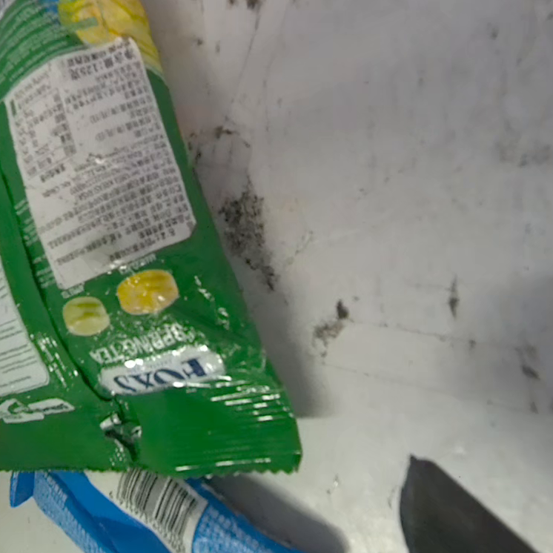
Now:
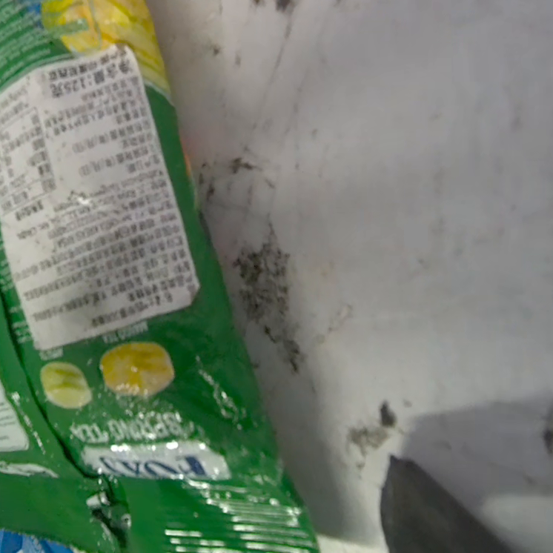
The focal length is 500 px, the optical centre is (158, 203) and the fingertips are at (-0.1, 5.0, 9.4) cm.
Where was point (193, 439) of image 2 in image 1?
[195, 343]
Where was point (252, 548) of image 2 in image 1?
[243, 429]
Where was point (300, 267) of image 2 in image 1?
[272, 207]
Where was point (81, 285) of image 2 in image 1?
[100, 229]
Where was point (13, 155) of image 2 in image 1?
[37, 128]
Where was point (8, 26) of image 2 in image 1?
[29, 23]
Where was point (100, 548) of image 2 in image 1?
[113, 463]
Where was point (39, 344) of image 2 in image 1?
[62, 284]
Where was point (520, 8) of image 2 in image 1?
[419, 2]
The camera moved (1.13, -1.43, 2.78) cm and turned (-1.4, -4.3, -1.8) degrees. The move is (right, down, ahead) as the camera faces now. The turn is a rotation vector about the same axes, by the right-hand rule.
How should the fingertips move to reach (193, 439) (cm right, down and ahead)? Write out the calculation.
In image 1: (195, 343)
Lens distortion: small
Without the rotation = (195, 343) rotated by (1.4, 4.3, 1.8) degrees = (228, 333)
Parallax in y = 333 − 439 = -106 px
Pixels from centre = 333 − 203 = 130 px
Depth = (focal length × move down − pixels from centre × move ahead) / parallax = (500 × (-1.43) − 130 × 2.78) / (-106) = (-715 − 361.4) / (-106) = -1076.4 / (-106) = 10.2 cm
Right of the camera ≈ 0.7 cm
Down from the camera ≈ 4.5 cm
From the fingertips = (right, down, depth) − fingertips = (0.7, 4.5, 10.2) − (-0.1, 5.0, 9.4) = (0.8, -0.5, 0.8) cm
If I closed now, would that point be between the fingertips? maybe
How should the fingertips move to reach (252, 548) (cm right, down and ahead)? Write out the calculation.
In image 1: (243, 429)
Lens distortion: small
Without the rotation = (243, 429) rotated by (1.4, 4.3, 1.8) degrees = (274, 421)
Parallax in y = 421 − 548 = -127 px
Pixels from centre = 421 − 203 = 218 px
Depth = (focal length × move down − pixels from centre × move ahead) / parallax = (500 × (-1.43) − 218 × 2.78) / (-127) = (-715 − 606.04) / (-127) = -1321.04 / (-127) = 10.4 cm
Right of the camera ≈ 2.0 cm
Down from the camera ≈ 6.8 cm
From the fingertips = (right, down, depth) − fingertips = (2.0, 6.8, 10.4) − (-0.1, 5.0, 9.4) = (2.1, 1.8, 1.0) cm
If I closed now, would that point be between the fingertips? no
